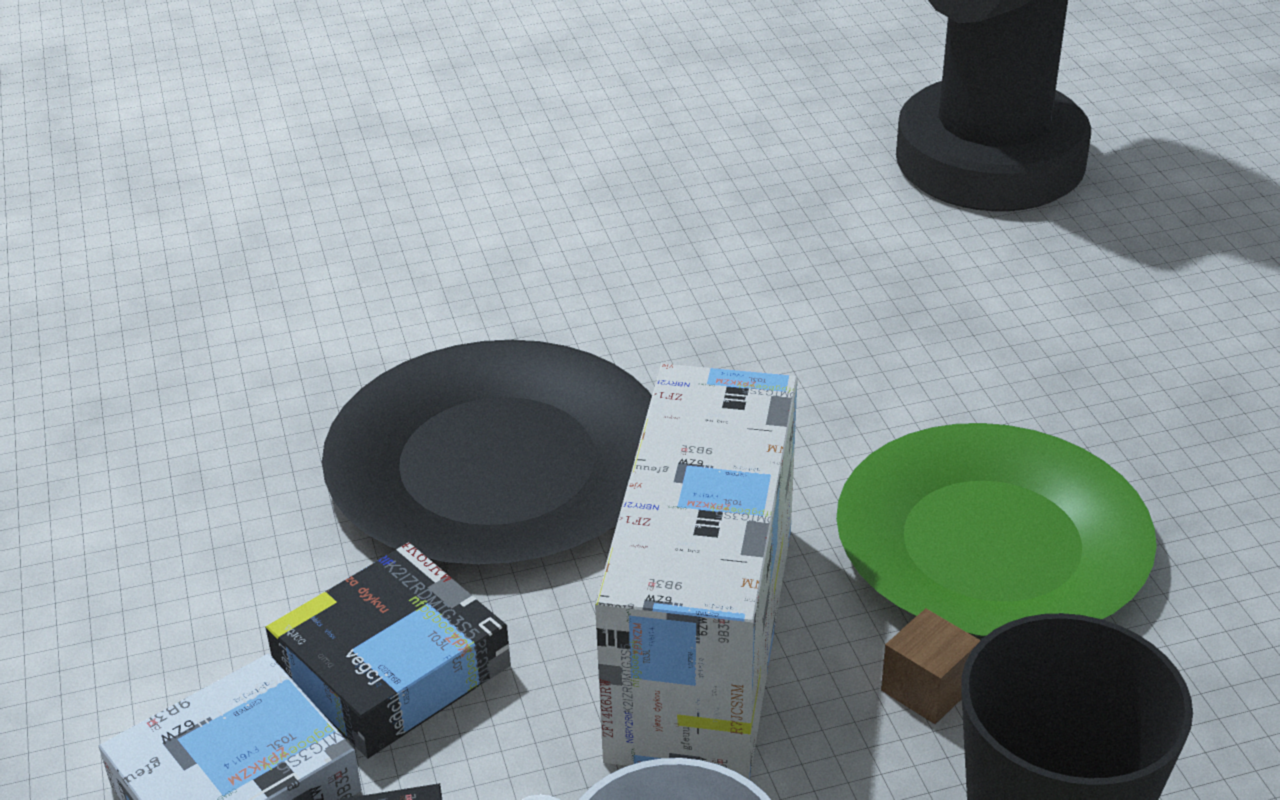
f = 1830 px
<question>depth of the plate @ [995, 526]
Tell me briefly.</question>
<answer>Estimated at 94.4 centimeters.</answer>
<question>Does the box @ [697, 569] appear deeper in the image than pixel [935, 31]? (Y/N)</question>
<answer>N</answer>
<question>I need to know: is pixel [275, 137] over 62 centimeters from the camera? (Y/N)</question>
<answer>Y</answer>
